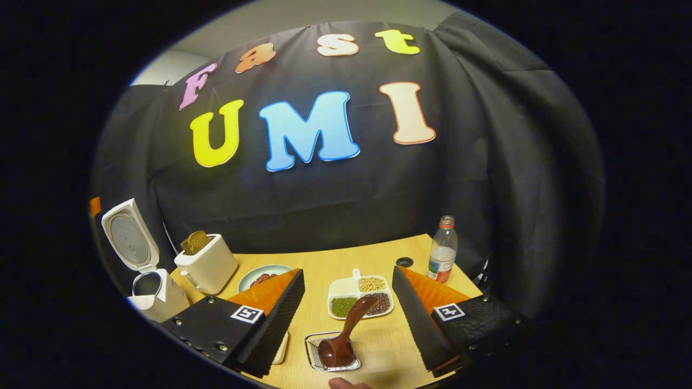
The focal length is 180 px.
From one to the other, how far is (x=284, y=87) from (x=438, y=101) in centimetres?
60.0

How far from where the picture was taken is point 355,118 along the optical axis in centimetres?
53.3

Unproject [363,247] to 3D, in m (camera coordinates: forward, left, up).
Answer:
(0.575, -0.057, -0.194)

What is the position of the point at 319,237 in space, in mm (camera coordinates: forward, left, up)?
(617, 100, -169)

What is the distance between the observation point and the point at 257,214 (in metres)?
0.609

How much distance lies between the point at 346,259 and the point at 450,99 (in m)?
0.786

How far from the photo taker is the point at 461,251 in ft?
1.862

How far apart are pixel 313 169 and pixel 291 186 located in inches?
4.04

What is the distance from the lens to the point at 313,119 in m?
0.535

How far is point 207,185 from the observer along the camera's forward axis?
58.1cm

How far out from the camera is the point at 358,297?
345 millimetres

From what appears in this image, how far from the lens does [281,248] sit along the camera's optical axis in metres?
0.638

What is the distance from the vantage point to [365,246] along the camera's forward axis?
0.575 meters

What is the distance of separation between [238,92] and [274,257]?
2.649ft

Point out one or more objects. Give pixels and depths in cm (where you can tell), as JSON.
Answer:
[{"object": "dark wooden spoon", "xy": [346, 332]}, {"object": "small wire holder", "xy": [313, 356]}, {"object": "plastic bottle", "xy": [442, 256], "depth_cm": 28.5}, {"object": "white toaster", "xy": [207, 265], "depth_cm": 36.5}, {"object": "cooker", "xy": [154, 294]}]

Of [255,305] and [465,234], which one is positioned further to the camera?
[465,234]

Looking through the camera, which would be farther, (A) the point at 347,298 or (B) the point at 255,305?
(A) the point at 347,298

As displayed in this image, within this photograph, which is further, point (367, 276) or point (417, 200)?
point (417, 200)
